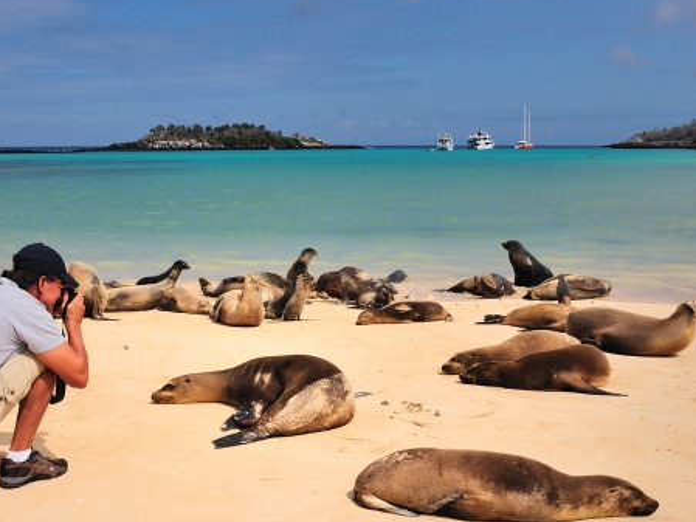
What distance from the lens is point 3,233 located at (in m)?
18.6

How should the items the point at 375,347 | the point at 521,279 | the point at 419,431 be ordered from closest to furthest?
the point at 419,431 < the point at 375,347 < the point at 521,279

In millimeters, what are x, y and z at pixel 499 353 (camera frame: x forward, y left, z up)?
(7156, -1301, -803)

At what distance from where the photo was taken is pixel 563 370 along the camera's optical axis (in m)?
6.48

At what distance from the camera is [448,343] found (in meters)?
8.10

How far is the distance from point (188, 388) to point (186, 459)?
1.43 m

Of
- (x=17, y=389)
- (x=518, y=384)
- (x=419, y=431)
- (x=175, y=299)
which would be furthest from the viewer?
(x=175, y=299)

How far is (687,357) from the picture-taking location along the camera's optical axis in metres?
7.60

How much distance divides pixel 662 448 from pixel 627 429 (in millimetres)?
362

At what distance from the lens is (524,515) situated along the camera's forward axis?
3.88 meters

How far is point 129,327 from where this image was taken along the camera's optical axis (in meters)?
8.72

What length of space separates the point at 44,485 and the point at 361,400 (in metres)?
2.54

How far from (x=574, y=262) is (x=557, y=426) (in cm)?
1006

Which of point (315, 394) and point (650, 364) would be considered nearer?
point (315, 394)

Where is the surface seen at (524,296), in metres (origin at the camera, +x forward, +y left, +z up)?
(11.72, -2.47, -0.51)

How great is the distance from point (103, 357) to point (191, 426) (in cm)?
223

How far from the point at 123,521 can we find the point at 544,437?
2.72 m

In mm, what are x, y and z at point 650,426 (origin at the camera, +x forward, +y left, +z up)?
(5494, -1972, -1088)

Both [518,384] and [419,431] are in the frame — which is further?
[518,384]

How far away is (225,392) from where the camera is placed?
234 inches

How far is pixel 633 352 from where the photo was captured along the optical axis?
7687 mm

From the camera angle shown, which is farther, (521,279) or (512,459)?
(521,279)

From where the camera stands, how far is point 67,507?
3.75 metres
